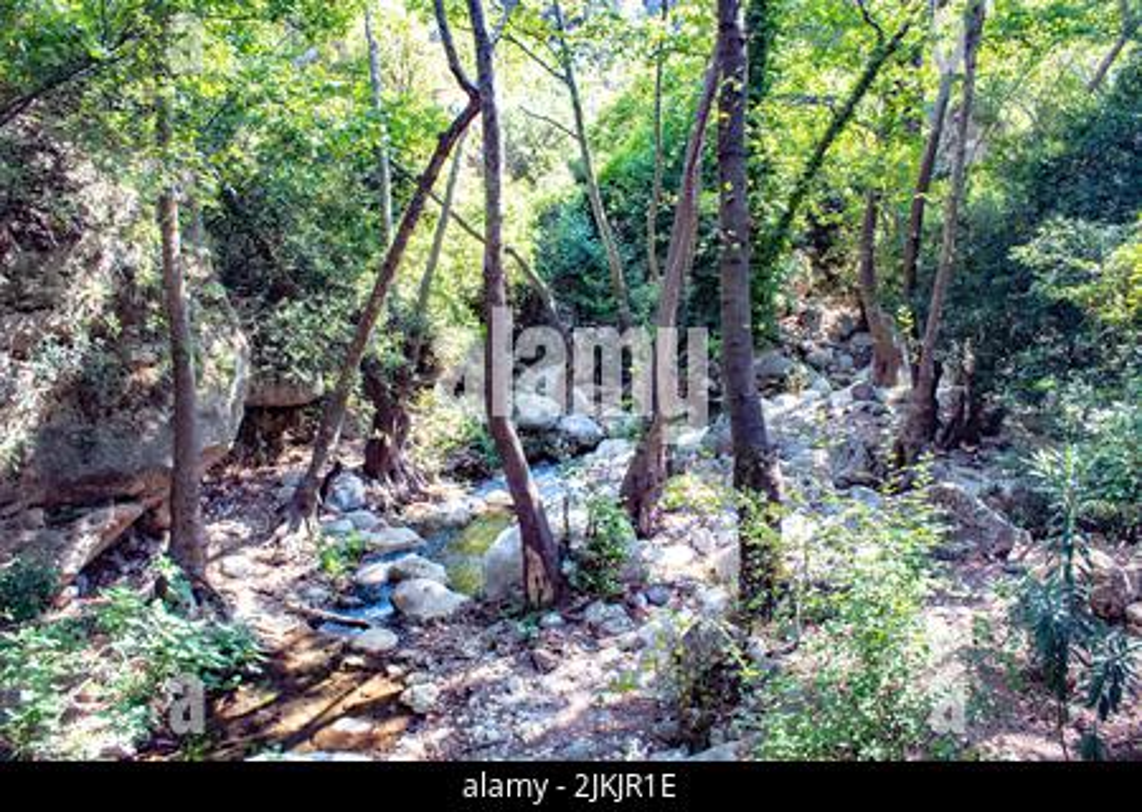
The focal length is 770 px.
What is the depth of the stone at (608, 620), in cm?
599.2
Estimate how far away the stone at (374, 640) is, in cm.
598.4
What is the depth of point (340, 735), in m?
4.77
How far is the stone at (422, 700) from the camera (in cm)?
513.3
